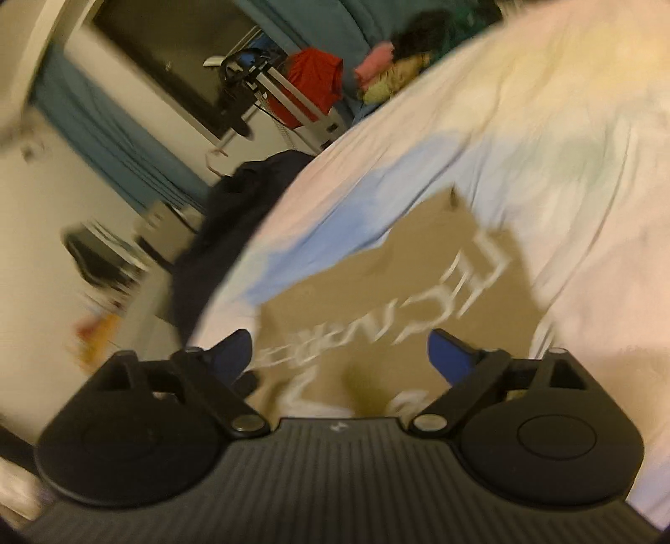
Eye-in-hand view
dark garment in frame - yes
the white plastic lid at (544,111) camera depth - not in frame
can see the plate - no
camera range to point (167,184) - 71.1 inches
point (305,164) distance from lens - 29.2 inches
